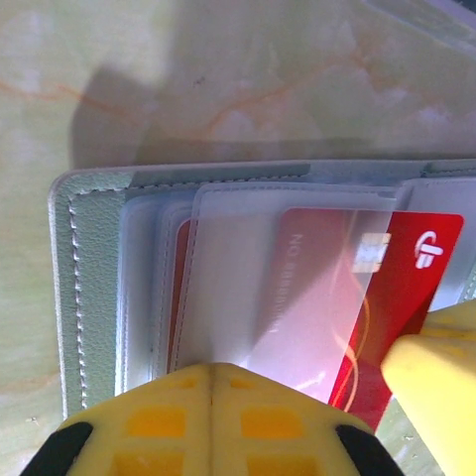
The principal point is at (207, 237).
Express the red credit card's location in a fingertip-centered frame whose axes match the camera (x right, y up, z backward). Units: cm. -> [5.3, 2.1, -0.7]
